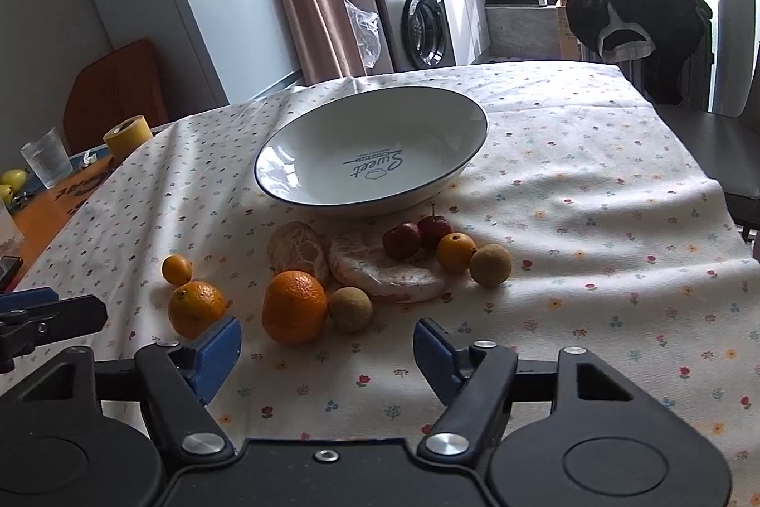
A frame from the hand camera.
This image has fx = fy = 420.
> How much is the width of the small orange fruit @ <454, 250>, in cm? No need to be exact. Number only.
2
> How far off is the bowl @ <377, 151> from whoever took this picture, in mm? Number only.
391
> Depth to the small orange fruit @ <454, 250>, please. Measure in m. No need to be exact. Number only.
0.25
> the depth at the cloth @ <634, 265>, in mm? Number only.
207
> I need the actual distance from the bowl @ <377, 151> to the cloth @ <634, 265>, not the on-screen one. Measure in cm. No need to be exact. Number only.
25
